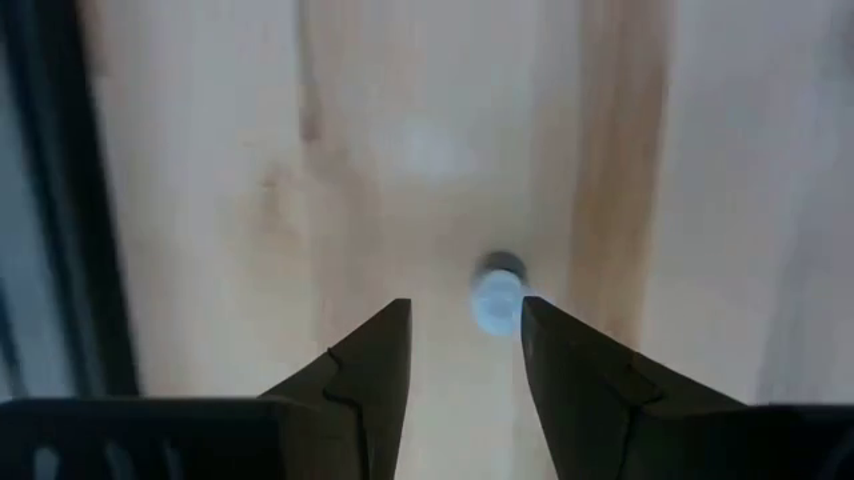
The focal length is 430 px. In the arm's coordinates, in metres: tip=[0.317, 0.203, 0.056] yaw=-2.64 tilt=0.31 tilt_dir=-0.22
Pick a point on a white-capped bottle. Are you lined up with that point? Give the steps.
White-capped bottle: at (497, 296)
Going straight down, the gripper lands at: (481, 297)
Gap right in the image ~ 0.005 m
Gap up in the image ~ 0.001 m
Image right, in the arm's axes = (cos(yaw), sin(yaw)) = (cos(-2.64), sin(-2.64)) = (-0.877, -0.481)
Image up, in the arm's axes = (-sin(yaw), cos(yaw)) = (0.481, -0.877)
Move = gap right * image right + gap up * image up = 0.005 * (-0.877, -0.481) + 0.001 * (0.481, -0.877) = (-0.004, -0.003) m
Goal = tip + move = (0.317, 0.203) + (-0.004, -0.003) = (0.313, 0.200) m
Distance to move = sqrt((-0.004)**2 + (-0.003)**2) = 0.005 m
Lined up (within 0.02 m)? 0.005 < 0.02, so yes
